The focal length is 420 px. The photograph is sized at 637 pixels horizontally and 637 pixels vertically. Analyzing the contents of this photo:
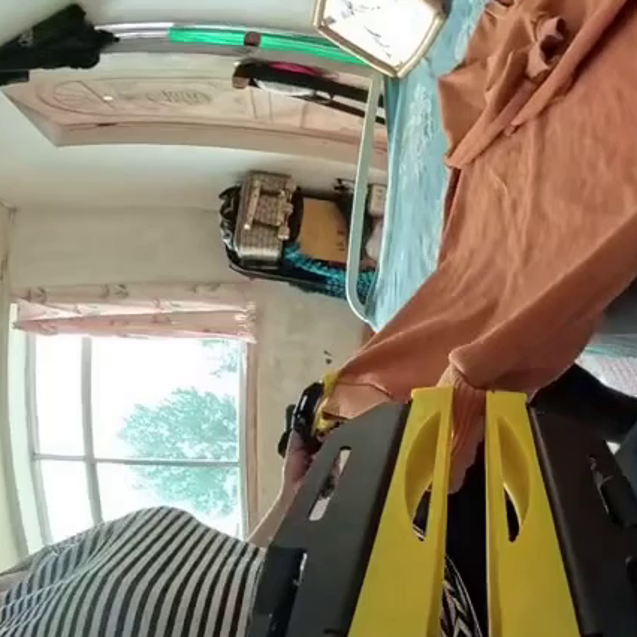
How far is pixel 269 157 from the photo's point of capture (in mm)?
2462

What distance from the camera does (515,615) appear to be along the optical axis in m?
0.050

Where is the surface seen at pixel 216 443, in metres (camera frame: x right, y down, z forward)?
(-0.909, 1.006, 3.508)

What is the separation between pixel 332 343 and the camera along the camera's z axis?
10.972 ft

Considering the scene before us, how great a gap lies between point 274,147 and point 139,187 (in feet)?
3.891

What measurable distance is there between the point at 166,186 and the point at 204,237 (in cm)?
53.3

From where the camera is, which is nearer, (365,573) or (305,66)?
(365,573)

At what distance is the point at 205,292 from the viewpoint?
3321mm

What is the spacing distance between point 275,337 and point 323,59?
2223 mm

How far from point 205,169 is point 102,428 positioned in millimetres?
2265

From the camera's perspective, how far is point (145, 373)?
347.3 centimetres

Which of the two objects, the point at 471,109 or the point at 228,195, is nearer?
the point at 471,109

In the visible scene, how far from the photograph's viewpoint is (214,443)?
3.509m

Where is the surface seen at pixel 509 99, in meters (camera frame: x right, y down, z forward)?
(0.233, -0.313, 0.501)

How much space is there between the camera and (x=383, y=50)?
1.229 m

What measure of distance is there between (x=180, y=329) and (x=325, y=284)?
1216 millimetres

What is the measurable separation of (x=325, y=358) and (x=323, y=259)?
911 mm

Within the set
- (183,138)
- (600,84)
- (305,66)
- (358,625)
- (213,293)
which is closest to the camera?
(358,625)

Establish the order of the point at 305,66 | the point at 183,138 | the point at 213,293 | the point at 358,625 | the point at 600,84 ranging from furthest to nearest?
the point at 213,293 > the point at 183,138 > the point at 305,66 > the point at 600,84 > the point at 358,625

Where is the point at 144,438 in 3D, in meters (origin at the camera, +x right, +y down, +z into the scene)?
(-1.549, 0.942, 3.491)

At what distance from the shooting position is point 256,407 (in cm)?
333.3

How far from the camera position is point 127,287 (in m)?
3.304
